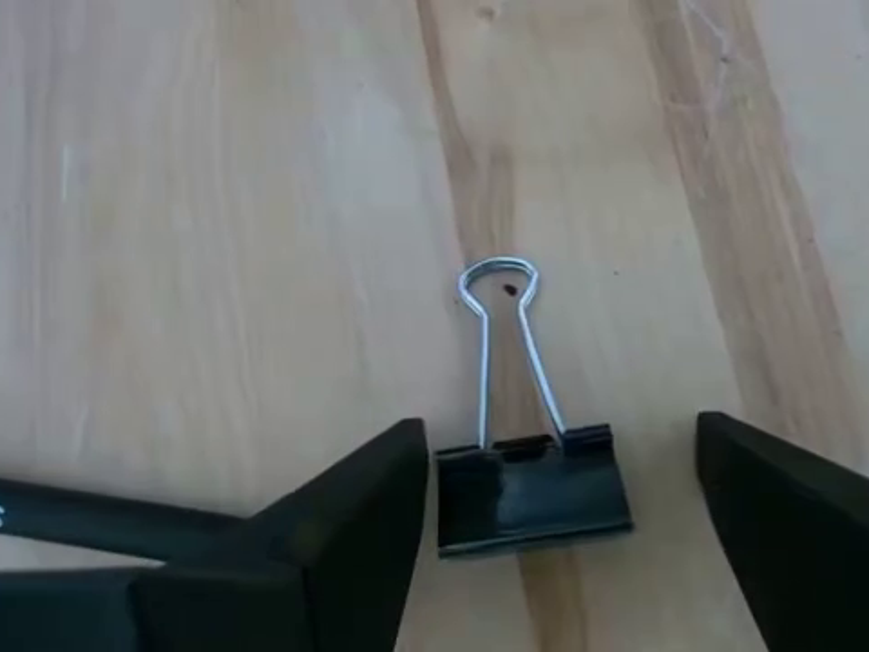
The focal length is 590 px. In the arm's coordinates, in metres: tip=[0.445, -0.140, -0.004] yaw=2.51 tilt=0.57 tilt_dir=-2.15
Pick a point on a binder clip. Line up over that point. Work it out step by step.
Binder clip: at (531, 495)
Spot straight below the gripper: (556, 434)
Offset right in the image ≈ -0.005 m
Offset up in the image ≈ -0.011 m
Image right, in the arm's axes = (cos(yaw), sin(yaw)) = (cos(2.51), sin(2.51)) = (-0.807, 0.590)
Image up, in the arm's axes = (-sin(yaw), cos(yaw)) = (-0.590, -0.807)
Move = offset right · image right + offset up · image up = -0.005 · (-0.807, 0.590) + (-0.011) · (-0.590, -0.807) = (0.011, 0.006) m
Target = tip + move = (0.445, -0.140) + (0.011, 0.006) = (0.456, -0.134) m
Length of the move = √(0.011² + 0.006²) = 0.013 m
Lined up to begin with (within 0.02 m)? 0.013 < 0.02, so yes
